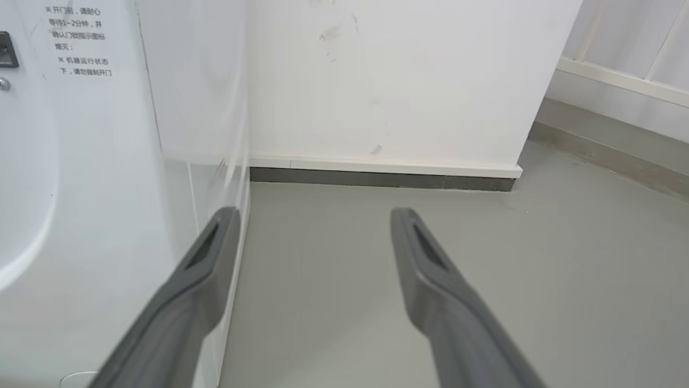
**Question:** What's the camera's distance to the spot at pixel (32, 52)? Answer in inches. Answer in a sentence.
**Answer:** Seen from the camera, the spot at pixel (32, 52) lies at a depth of 7.9 inches.

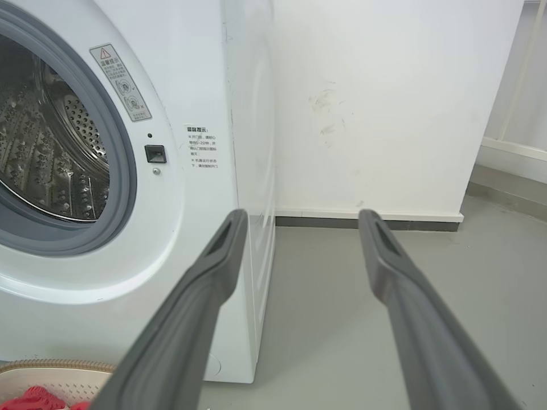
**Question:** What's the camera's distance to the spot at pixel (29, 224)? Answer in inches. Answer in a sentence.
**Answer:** Seen from the camera, the spot at pixel (29, 224) lies at a depth of 19.1 inches.

